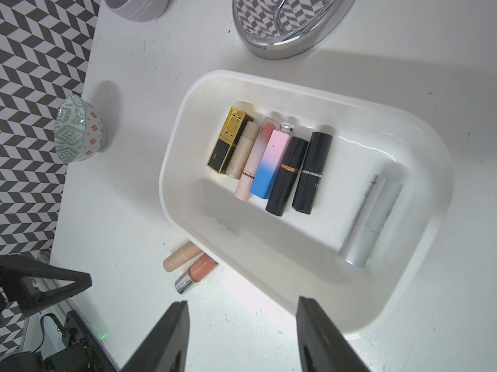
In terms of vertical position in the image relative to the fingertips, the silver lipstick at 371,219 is further up.
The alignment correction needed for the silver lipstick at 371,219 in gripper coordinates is 120 millimeters right and 25 millimeters down.
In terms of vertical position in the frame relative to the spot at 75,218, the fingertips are further down.
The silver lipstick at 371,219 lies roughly 157 millimeters from the fingertips.
